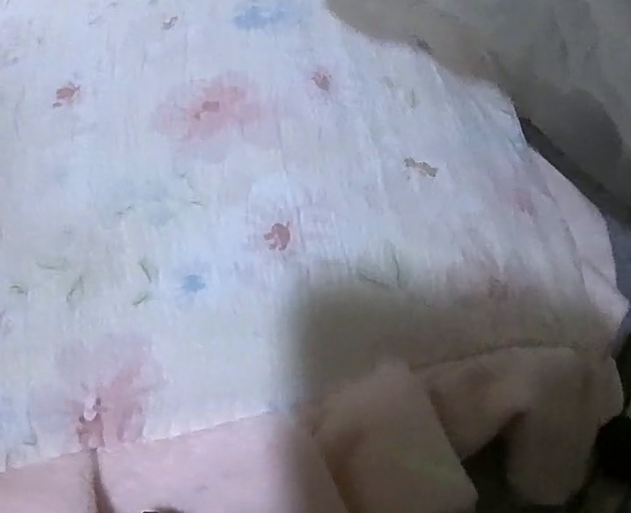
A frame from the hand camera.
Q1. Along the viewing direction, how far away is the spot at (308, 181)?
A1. 140 millimeters

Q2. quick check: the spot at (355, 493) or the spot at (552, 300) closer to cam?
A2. the spot at (355, 493)

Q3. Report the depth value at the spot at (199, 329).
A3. 120 millimeters

